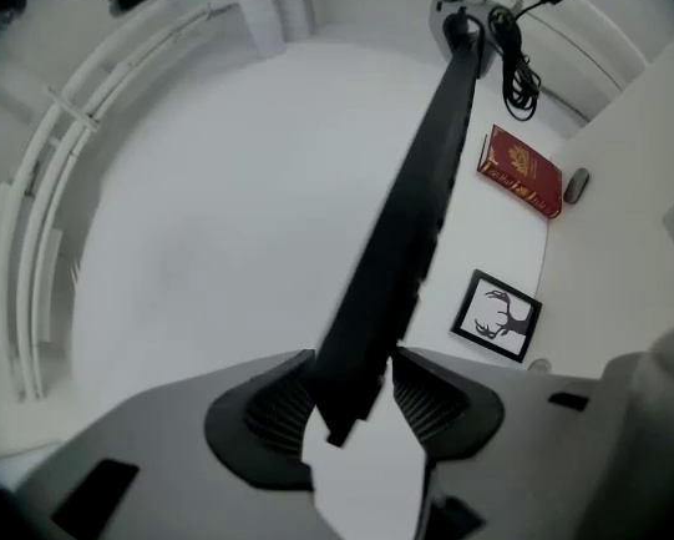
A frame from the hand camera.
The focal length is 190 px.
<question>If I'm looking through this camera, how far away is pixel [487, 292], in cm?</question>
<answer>35.4</answer>
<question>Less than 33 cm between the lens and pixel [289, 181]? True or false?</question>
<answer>False</answer>
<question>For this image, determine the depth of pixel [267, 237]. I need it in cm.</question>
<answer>43.9</answer>
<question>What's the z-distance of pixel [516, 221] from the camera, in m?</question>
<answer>0.369</answer>
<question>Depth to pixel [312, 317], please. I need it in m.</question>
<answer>0.406</answer>
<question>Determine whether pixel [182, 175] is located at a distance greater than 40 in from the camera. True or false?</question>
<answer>False</answer>
